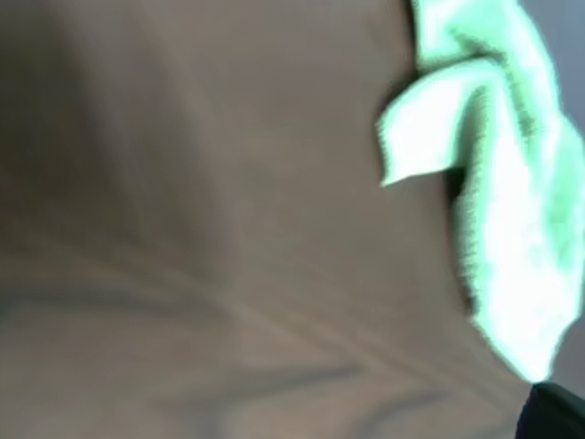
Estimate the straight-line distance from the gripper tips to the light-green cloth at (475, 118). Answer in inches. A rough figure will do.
12
